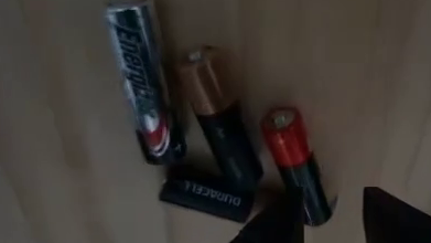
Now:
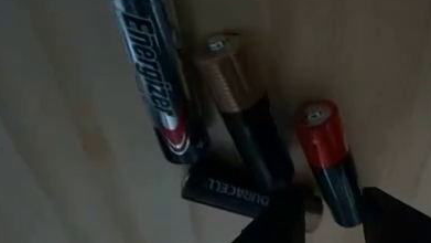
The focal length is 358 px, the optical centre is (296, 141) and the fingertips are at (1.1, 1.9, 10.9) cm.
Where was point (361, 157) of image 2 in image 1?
[323, 158]
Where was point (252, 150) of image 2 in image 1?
[225, 151]
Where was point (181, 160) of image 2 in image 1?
[159, 161]
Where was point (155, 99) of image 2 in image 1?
[140, 102]
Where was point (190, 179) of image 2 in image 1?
[167, 182]
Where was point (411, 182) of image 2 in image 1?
[370, 180]
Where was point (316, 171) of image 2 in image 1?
[283, 171]
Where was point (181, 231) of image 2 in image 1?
[155, 234]
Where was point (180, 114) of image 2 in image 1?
[161, 116]
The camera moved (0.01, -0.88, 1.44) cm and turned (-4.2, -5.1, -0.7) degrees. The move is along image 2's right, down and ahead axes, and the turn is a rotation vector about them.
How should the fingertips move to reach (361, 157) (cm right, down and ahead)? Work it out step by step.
In image 1: (323, 158)
Lens distortion: small
With the camera's turn undone = (323, 158) rotated by (4.2, 5.1, 0.7) degrees = (355, 132)
Shift in y = 132 − 157 = -25 px
Pixels from centre = 132 − 141 = -9 px
Depth = (focal length × move down − pixels from centre × move ahead) ÷ shift = (358 × (-0.88) − (-9) × 1.44) ÷ (-25) = (-315.04 − (-12.96)) ÷ (-25) = -302.08 ÷ (-25) = 12.1 cm
Right of the camera = (x − centre x) × depth ÷ focal length = (361 − 296) × 12.1 ÷ 358 = 2.2 cm
Down from the camera = (y − centre y) × depth ÷ focal length = (157 − 141) × 12.1 ÷ 358 = 0.5 cm
Offset = (right, down, depth) − fingertips = (2.2, 0.5, 12.1) − (1.1, 1.9, 10.9) = (1.1, -1.4, 1.2) cm
Between the fingers? no
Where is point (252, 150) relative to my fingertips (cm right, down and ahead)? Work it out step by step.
In image 1: (225, 151)
Lens distortion: small
With the camera's turn undone = (225, 151) rotated by (4.2, 5.1, 0.7) degrees = (258, 124)
Shift in y = 124 − 150 = -26 px
Pixels from centre = 124 − 141 = -17 px
Depth = (focal length × move down − pixels from centre × move ahead) ÷ shift = (358 × (-0.88) − (-17) × 1.44) ÷ (-26) = (-315.04 − (-24.48)) ÷ (-26) = -290.56 ÷ (-26) = 11.2 cm
Right of the camera = (x − centre x) × depth ÷ focal length = (252 − 296) × 11.2 ÷ 358 = -1.4 cm
Down from the camera = (y − centre y) × depth ÷ focal length = (150 − 141) × 11.2 ÷ 358 = 0.3 cm
Offset = (right, down, depth) − fingertips = (-1.4, 0.3, 11.2) − (1.1, 1.9, 10.9) = (-2.5, -1.6, 0.3) cm
Between the fingers? maybe
